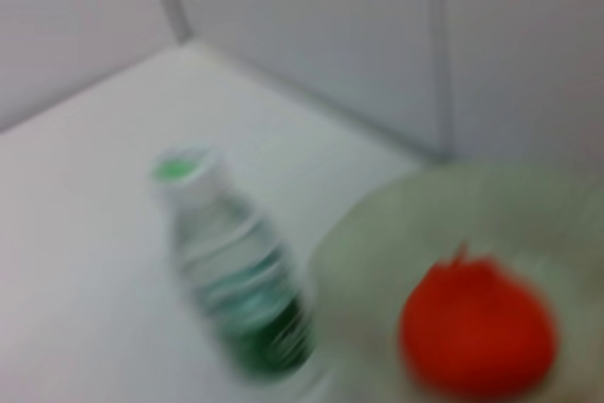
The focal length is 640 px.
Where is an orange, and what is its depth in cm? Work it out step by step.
Pixel: (476, 329)
Edge pixels: (414, 290), (538, 383)
Apparent size = sqrt((538 - 414)^2 + (383 - 290)^2) = 155 px
Physical size: about 8.5 cm
Distance = focal length * physical size / apparent size = 640 * 8.5 / 155 = 35.1 cm
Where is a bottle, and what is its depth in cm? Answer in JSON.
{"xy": [238, 287], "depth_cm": 34.0}
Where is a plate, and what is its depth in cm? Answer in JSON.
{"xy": [349, 243], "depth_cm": 40.8}
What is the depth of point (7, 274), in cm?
52.0
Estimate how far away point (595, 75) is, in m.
0.393
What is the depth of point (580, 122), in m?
0.417
